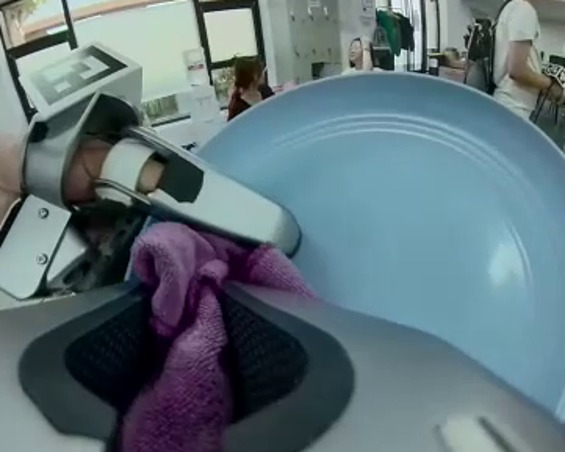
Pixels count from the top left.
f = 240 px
Say the depth of the surface at (356,14). In millimeters, please. No need to be exact. Say it as you would aloud.
Answer:
three thousand three hundred forty-eight millimetres
When you look at this picture and think about how far things are from the camera, which would you say is nearer, the surface at (50,139) or the surface at (266,141)?
Answer:
the surface at (50,139)
Based on this photo, what's the distance between the surface at (266,141) and the surface at (22,28) in millimeters? No need to be exact. Say it as you would aloud.
Answer:
three thousand eight hundred fifty-nine millimetres
